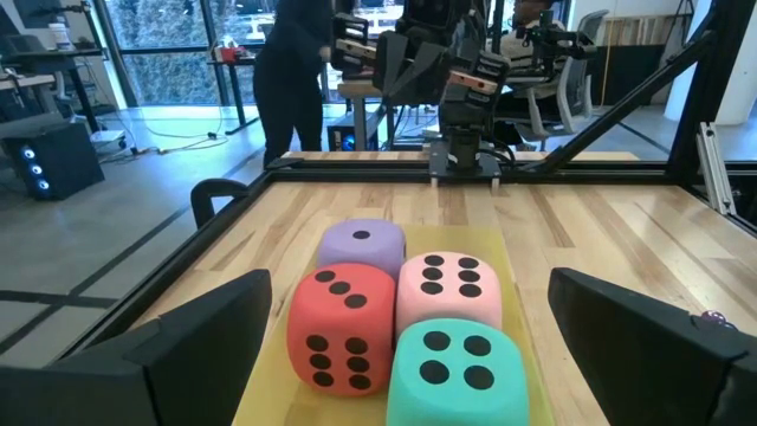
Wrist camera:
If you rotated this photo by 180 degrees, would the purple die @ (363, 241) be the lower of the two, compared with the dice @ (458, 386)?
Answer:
yes
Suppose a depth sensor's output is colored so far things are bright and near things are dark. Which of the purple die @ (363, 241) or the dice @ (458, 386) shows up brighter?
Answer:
the purple die
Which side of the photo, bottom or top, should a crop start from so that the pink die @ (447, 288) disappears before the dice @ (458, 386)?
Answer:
top
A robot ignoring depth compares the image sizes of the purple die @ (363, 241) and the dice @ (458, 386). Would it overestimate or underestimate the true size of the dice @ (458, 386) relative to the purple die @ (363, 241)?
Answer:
overestimate
